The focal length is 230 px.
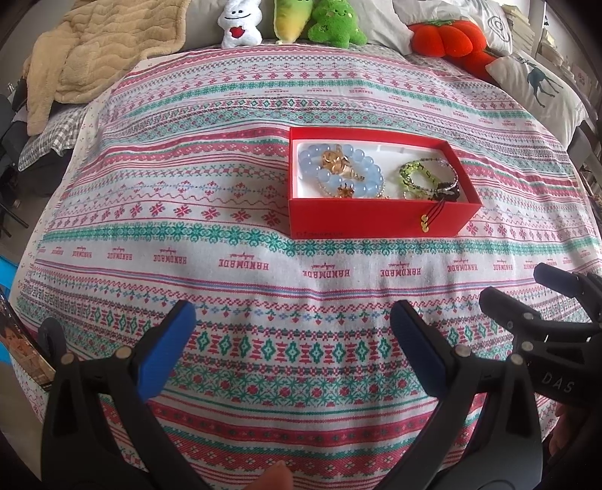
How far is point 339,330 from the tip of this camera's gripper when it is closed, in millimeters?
69

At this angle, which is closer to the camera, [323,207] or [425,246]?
[323,207]

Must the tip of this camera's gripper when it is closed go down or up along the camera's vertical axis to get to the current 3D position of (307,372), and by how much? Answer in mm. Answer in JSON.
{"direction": "down", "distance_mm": 63}

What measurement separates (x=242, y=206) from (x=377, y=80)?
0.353 m

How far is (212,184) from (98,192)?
186 mm

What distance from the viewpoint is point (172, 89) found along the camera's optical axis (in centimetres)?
35.1

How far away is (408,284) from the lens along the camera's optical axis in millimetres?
190

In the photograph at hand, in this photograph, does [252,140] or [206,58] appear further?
[206,58]

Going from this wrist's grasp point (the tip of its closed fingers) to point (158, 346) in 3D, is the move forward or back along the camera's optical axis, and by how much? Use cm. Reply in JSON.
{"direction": "back", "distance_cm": 6.5}

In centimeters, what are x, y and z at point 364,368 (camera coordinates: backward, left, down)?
(-15.1, -5.6, 10.0)

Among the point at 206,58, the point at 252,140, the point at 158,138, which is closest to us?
the point at 252,140

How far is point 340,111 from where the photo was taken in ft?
0.934

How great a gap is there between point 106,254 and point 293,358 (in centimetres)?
22.4

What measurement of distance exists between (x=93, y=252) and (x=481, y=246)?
44.9 cm

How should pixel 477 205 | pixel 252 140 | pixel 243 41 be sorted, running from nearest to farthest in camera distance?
pixel 477 205 < pixel 252 140 < pixel 243 41

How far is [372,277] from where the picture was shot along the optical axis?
0.638ft

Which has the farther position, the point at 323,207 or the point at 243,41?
the point at 243,41

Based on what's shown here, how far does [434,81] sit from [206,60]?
0.488 meters

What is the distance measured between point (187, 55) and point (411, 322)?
60.5 centimetres

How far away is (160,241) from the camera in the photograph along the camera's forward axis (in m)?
0.193

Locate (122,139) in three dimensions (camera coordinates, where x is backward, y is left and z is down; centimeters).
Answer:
(-29.9, 29.5, -17.1)

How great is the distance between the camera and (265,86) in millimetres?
345

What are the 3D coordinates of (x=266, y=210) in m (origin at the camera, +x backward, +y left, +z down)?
(-0.219, 0.024, -0.026)

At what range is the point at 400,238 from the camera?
0.211 meters

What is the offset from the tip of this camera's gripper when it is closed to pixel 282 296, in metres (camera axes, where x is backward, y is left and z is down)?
(-0.051, 0.007, 0.012)

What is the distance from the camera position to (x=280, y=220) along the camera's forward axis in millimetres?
218

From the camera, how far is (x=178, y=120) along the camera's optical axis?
11.50 inches
